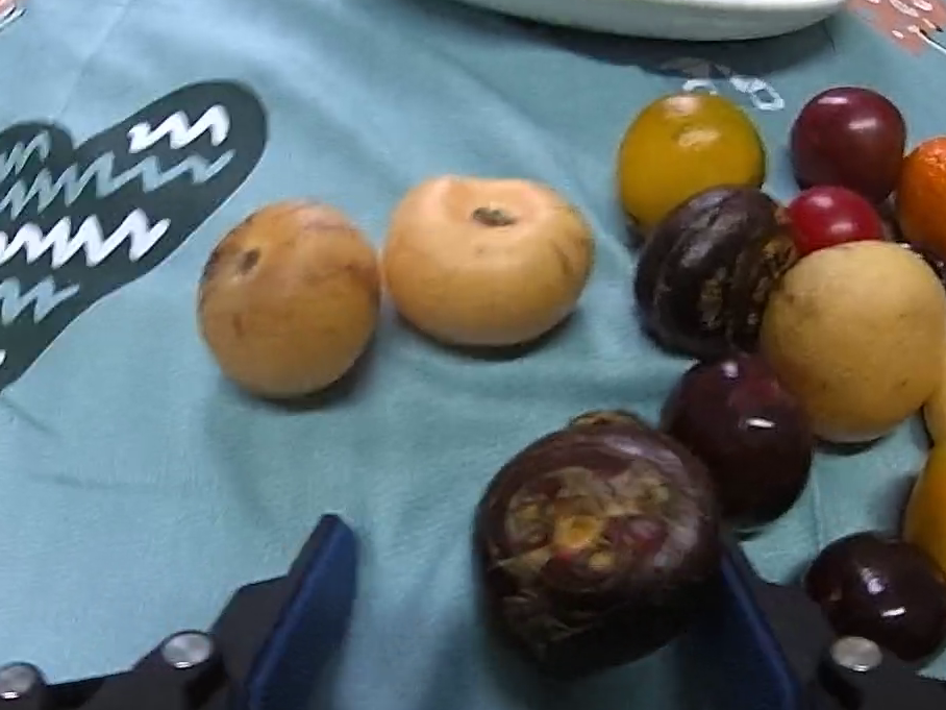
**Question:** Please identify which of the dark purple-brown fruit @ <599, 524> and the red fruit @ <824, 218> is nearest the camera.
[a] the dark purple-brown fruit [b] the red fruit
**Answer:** a

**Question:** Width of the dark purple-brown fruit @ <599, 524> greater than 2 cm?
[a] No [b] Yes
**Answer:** b

